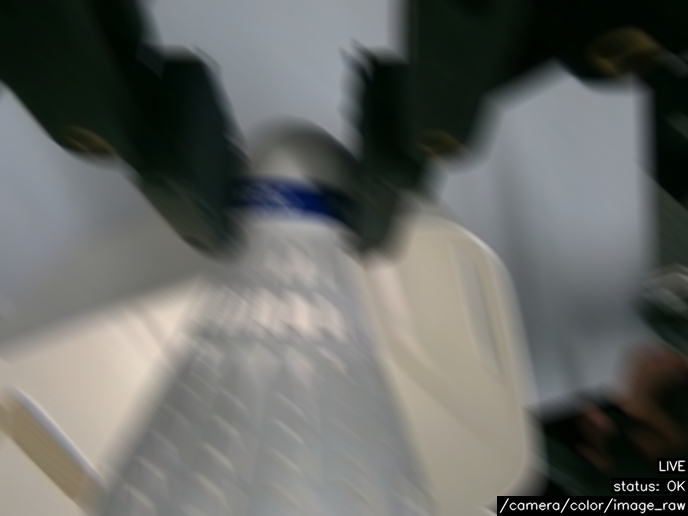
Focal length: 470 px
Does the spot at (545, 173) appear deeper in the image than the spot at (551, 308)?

nope

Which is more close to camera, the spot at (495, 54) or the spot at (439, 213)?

spot at (495, 54)

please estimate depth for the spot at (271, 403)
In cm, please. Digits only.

6.2

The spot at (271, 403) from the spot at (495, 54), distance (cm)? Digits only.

5.0

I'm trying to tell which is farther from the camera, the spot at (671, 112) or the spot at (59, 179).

spot at (671, 112)

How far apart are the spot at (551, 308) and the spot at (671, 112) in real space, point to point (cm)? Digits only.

28.8

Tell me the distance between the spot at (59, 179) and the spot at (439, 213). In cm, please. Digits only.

24.9

